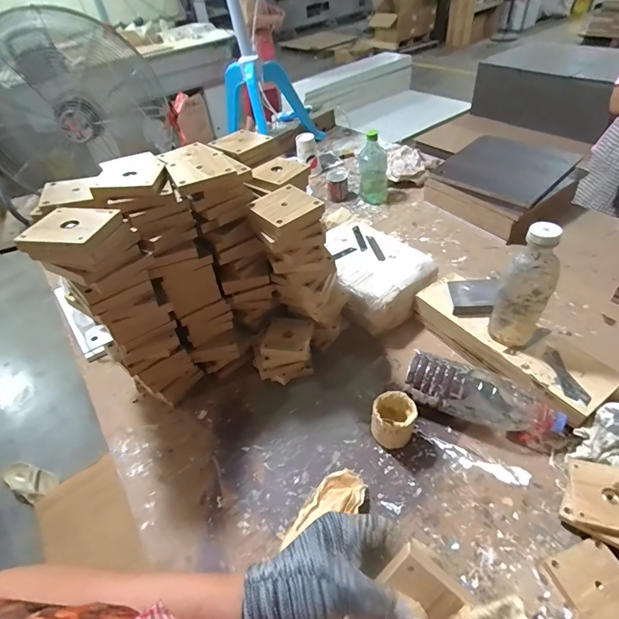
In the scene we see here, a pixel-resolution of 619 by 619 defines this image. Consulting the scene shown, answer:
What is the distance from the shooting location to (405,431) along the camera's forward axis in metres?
0.565

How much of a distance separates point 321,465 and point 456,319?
36.2cm

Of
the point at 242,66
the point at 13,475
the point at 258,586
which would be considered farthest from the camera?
the point at 13,475

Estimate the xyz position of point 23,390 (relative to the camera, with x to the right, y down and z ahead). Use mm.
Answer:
(-1310, 369, 1684)

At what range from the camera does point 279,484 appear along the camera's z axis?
0.561 metres

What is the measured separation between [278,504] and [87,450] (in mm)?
1526

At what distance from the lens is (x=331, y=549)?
286mm

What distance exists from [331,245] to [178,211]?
394 mm

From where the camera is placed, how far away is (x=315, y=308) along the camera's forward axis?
0.653 m

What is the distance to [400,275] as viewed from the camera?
746 millimetres

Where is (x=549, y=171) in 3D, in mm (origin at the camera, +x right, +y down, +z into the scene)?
(664, -382, 1015)

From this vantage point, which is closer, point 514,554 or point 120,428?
point 514,554

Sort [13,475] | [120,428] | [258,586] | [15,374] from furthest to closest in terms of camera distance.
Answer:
[15,374] > [13,475] > [120,428] > [258,586]

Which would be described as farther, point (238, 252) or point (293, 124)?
point (293, 124)

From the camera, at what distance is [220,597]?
279 mm

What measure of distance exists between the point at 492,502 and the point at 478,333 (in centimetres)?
27.4

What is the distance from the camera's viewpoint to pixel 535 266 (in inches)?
20.56

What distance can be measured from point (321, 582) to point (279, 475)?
31.3 cm

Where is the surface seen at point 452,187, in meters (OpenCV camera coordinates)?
(0.388, -0.332, 1.001)

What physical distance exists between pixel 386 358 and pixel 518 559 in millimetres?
357

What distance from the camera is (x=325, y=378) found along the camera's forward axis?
2.305ft

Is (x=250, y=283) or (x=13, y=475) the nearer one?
(x=250, y=283)

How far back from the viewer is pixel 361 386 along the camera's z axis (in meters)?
0.686
